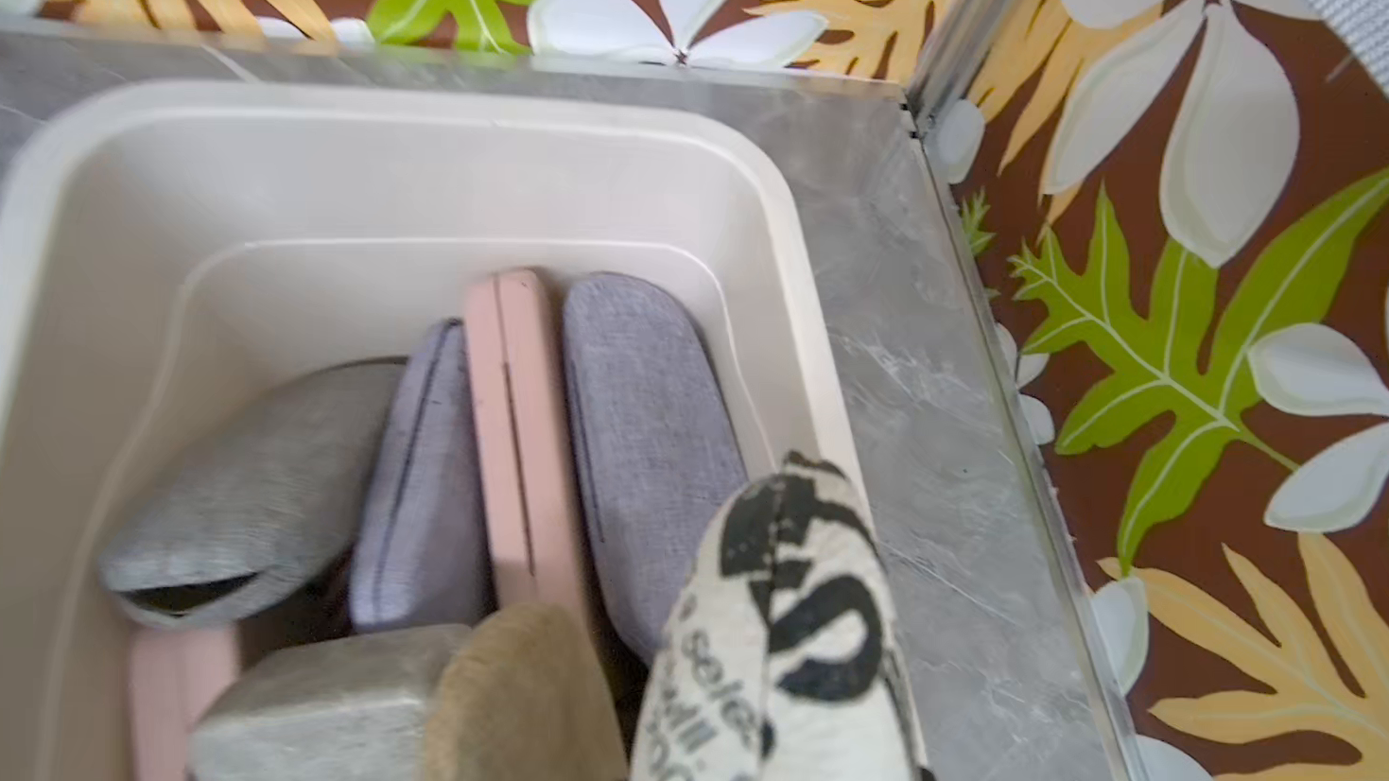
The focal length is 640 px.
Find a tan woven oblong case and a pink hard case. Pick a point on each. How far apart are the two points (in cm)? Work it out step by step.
Tan woven oblong case: at (509, 725), depth ≈ 13.8 cm
Pink hard case: at (513, 442), depth ≈ 23.3 cm
Gap across the image ≈ 6.7 cm
Depth gap = 23.3 - 13.8 = 9.5 cm
Straight-line distance = √(gap across the image² + depth gap²) = √(6.7² + 9.5²) = 11.6 cm
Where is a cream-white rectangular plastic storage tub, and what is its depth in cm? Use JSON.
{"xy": [372, 101], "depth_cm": 20.5}
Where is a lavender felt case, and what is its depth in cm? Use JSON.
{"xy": [646, 442], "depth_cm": 22.9}
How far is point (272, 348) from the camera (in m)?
0.256
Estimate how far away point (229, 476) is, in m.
0.189
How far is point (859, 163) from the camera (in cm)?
50.0
